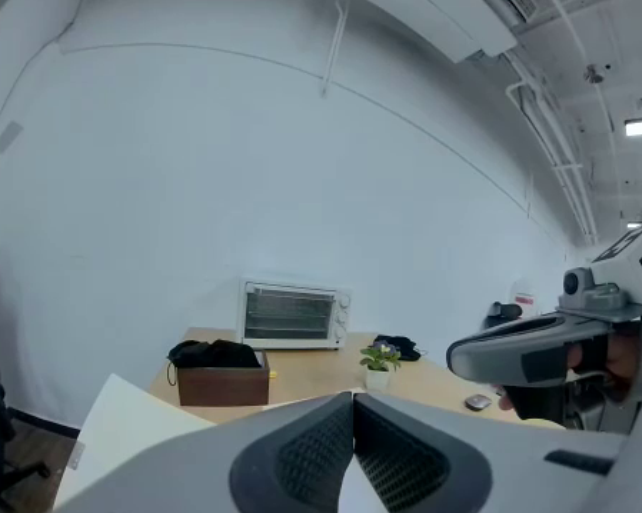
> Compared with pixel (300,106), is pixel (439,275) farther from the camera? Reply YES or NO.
YES
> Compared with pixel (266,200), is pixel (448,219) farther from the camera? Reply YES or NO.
YES
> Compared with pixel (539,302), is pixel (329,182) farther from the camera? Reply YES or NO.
NO
